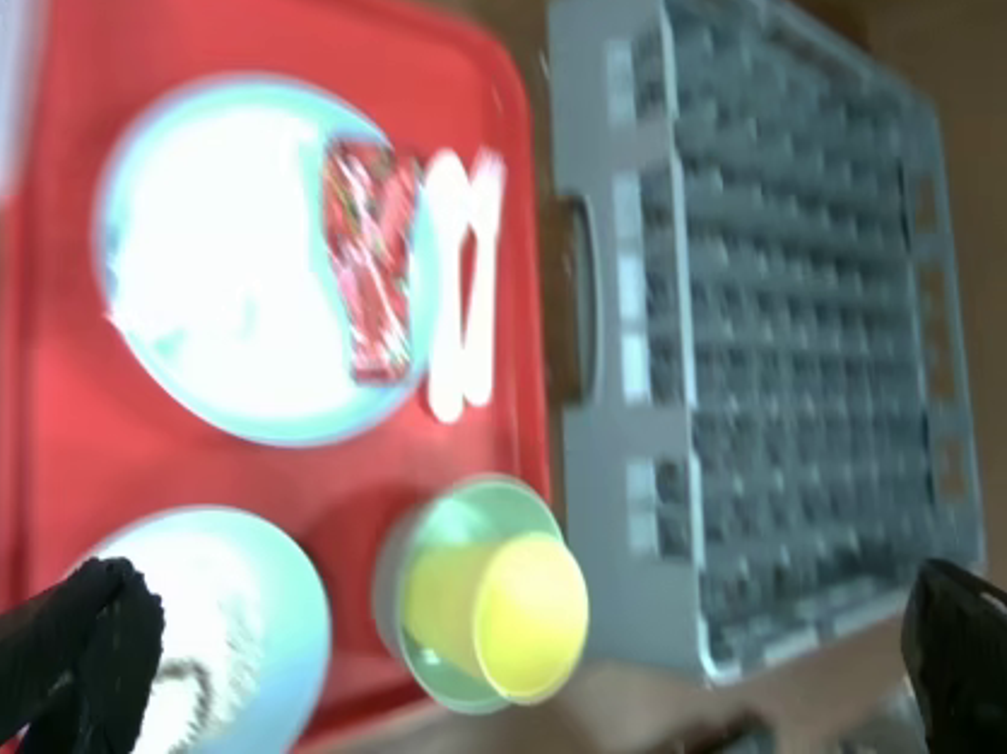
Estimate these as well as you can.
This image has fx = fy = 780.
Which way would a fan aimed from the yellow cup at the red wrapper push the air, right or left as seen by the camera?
Left
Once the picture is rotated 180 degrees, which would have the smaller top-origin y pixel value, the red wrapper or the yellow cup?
The yellow cup
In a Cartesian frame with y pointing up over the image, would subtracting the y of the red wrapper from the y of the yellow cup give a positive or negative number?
Negative
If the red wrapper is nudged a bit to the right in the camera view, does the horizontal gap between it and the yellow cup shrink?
Yes
